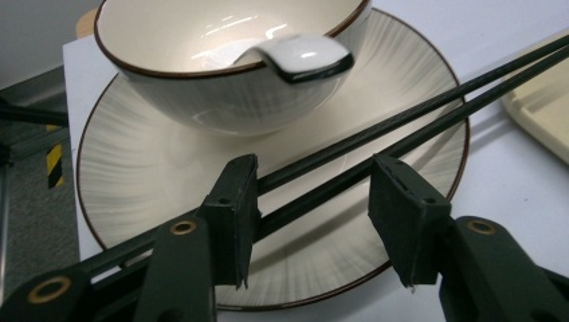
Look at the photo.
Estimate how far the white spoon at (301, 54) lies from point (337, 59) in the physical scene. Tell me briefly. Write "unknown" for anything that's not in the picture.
About 0.9 cm.
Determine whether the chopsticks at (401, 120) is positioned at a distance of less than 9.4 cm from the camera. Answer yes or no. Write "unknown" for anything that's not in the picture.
No
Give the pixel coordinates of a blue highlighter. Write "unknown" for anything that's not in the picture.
unknown
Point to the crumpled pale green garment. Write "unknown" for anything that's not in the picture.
unknown
